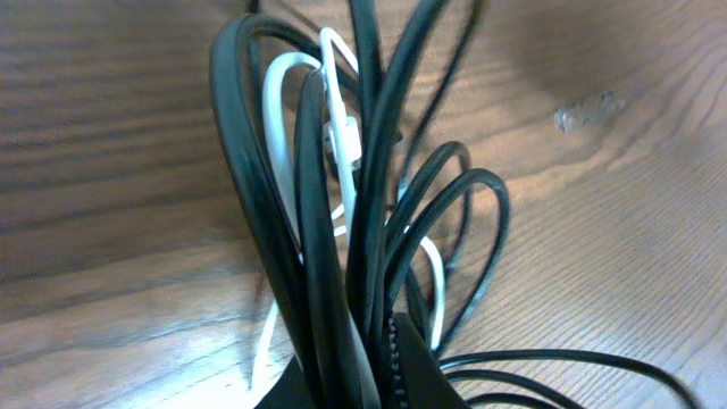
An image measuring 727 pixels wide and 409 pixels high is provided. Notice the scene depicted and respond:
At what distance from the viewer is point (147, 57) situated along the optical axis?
0.138 metres

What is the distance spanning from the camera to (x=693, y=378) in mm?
289

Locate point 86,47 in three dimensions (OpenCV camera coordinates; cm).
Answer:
(-9.9, -5.6, 13.0)

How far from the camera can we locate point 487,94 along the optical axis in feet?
0.703

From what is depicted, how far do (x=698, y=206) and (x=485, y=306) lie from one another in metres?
0.253

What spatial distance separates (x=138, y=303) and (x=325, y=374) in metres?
0.096

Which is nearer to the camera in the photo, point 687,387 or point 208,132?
point 208,132

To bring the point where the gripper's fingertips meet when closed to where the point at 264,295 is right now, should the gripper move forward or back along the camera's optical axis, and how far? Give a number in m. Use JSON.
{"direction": "forward", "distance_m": 0.055}

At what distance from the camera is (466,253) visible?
198 mm

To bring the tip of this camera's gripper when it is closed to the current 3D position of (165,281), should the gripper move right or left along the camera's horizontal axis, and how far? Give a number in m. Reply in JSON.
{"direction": "left", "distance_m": 0.073}

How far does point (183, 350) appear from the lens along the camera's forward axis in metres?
0.135

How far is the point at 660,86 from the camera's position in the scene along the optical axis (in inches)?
11.90

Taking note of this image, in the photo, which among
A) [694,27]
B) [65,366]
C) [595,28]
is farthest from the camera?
[694,27]

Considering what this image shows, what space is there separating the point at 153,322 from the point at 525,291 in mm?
189

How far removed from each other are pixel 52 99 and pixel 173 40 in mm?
46

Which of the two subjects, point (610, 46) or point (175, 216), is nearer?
point (175, 216)

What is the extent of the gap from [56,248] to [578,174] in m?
0.277

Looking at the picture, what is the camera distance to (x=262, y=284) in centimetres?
15.0

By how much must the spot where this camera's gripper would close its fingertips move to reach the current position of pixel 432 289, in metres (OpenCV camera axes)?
(0.034, 0.009, 0.091)

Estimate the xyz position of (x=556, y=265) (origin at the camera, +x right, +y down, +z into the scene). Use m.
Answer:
(0.118, 0.038, 0.229)

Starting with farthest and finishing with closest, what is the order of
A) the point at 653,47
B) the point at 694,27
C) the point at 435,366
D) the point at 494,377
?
1. the point at 694,27
2. the point at 653,47
3. the point at 494,377
4. the point at 435,366

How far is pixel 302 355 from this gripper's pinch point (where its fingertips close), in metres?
0.029

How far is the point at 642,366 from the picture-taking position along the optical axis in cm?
26.1

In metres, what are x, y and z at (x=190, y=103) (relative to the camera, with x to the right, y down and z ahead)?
(-0.069, -0.039, 0.143)

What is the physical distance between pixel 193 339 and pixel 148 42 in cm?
11.3

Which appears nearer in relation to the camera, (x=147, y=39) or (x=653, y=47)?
(x=147, y=39)

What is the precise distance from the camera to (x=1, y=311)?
11.4 cm
